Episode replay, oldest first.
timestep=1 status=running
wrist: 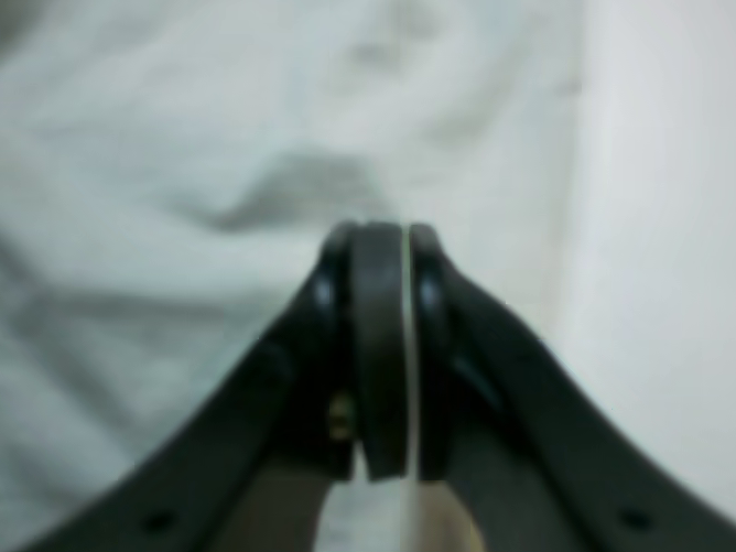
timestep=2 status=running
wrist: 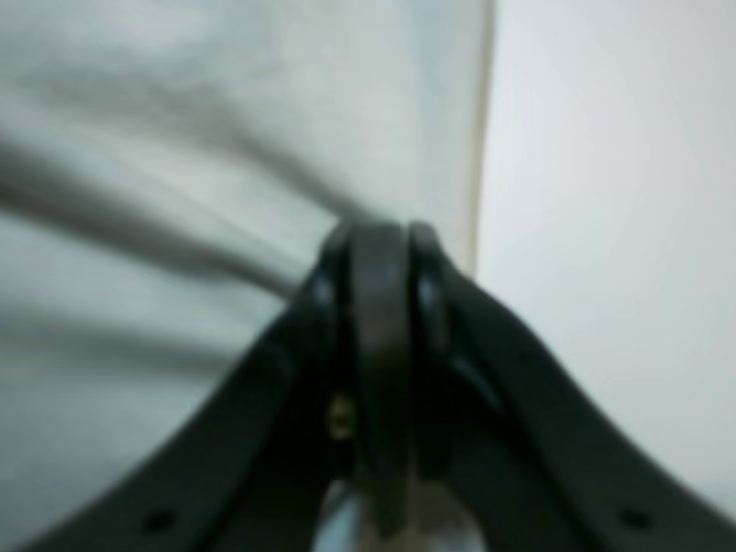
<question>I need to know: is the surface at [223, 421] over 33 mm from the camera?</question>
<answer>Yep.</answer>
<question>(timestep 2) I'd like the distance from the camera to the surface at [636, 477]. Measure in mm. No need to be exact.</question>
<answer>61 mm.</answer>
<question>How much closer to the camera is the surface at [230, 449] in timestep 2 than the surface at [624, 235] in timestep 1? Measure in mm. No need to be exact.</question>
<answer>88 mm.</answer>
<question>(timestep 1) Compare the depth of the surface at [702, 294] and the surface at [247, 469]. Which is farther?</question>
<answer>The surface at [702, 294].</answer>
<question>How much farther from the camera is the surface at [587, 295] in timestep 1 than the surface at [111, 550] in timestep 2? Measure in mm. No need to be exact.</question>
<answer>101 mm.</answer>
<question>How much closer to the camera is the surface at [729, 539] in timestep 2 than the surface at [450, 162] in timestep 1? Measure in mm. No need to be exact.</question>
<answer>126 mm.</answer>
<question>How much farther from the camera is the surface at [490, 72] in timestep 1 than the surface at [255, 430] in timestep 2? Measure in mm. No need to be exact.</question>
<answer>110 mm.</answer>
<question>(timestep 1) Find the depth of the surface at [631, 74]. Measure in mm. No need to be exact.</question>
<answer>165 mm.</answer>
